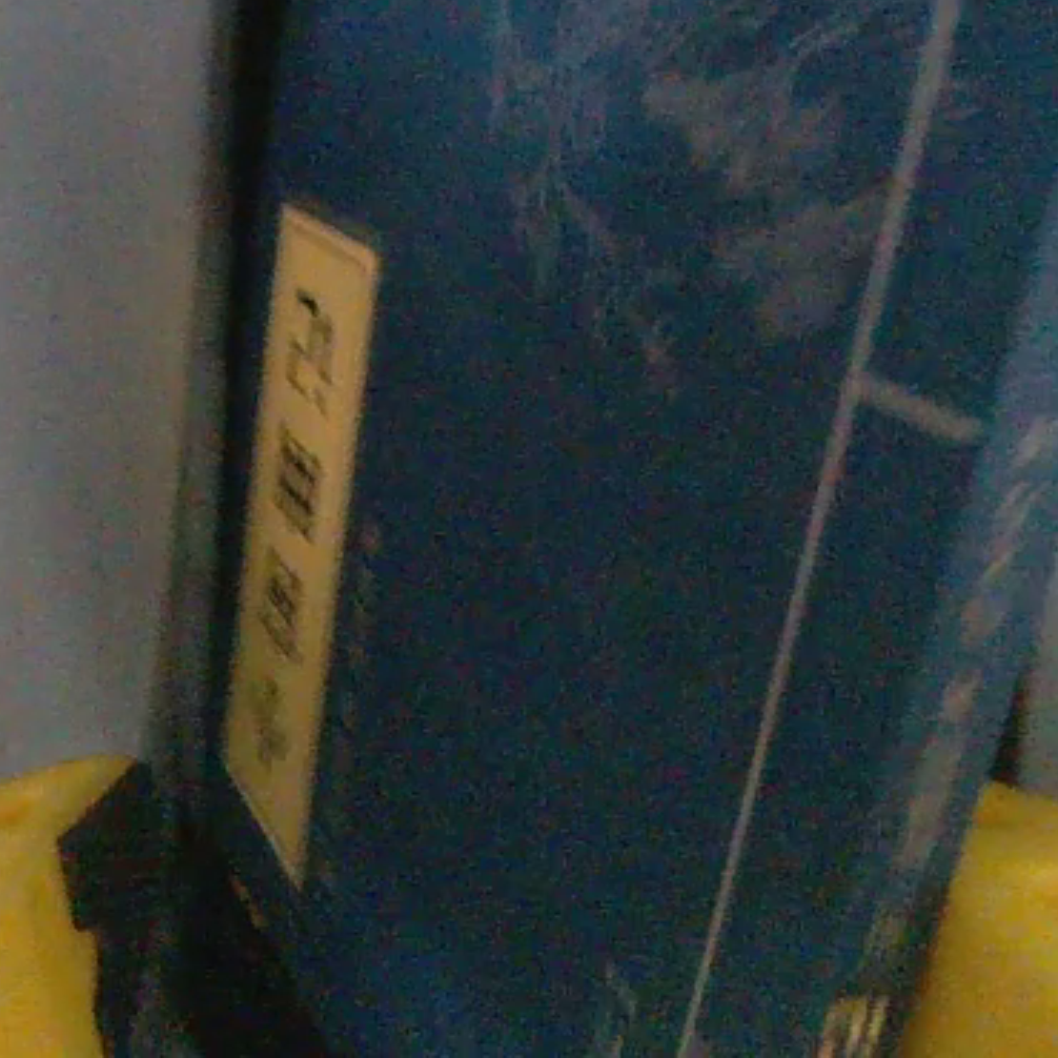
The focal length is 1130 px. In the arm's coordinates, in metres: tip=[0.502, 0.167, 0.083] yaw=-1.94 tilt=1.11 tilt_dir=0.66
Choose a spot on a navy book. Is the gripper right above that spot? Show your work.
Navy book: pixel (656, 373)
Spot straight below the gripper: (488, 809)
Offset right in the image ≈ 0.028 m
Offset up in the image ≈ 0.035 m
Image right, in the arm's axes = (cos(yaw), sin(yaw)) = (cos(-1.94), sin(-1.94)) = (-0.361, -0.933)
Image up, in the arm's axes = (-sin(yaw), cos(yaw)) = (0.933, -0.361)
Move = offset right * image right + offset up * image up = 0.028 * (-0.361, -0.933) + 0.035 * (0.933, -0.361) = (0.023, -0.039) m
Target = tip + move = (0.502, 0.167) + (0.023, -0.039) = (0.525, 0.128) m
Distance to move = sqrt(0.023^2 + (-0.039)^2) = 0.045 m
Lined up (within 0.02 m)? 0.045 >= 0.02, so no
